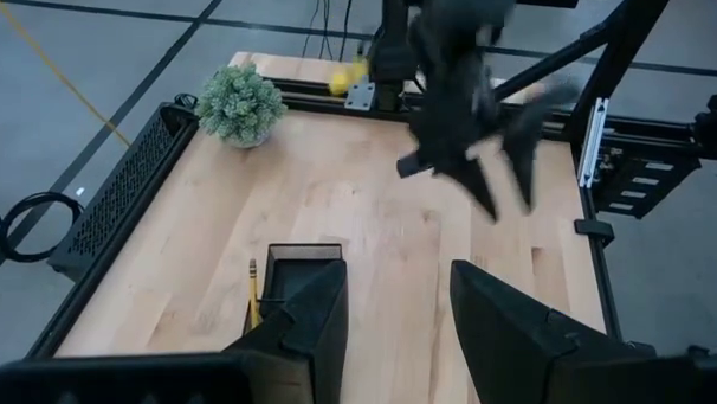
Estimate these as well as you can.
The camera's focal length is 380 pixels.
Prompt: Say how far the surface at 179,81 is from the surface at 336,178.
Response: 1.96 meters.

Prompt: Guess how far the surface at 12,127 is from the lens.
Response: 2.00 meters.

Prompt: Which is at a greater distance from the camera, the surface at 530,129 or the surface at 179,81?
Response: The surface at 179,81.

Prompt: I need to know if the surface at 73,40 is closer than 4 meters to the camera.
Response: Yes.

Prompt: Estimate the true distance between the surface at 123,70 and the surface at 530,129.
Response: 2.61 meters.

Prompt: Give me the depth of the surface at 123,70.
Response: 2.30 meters.

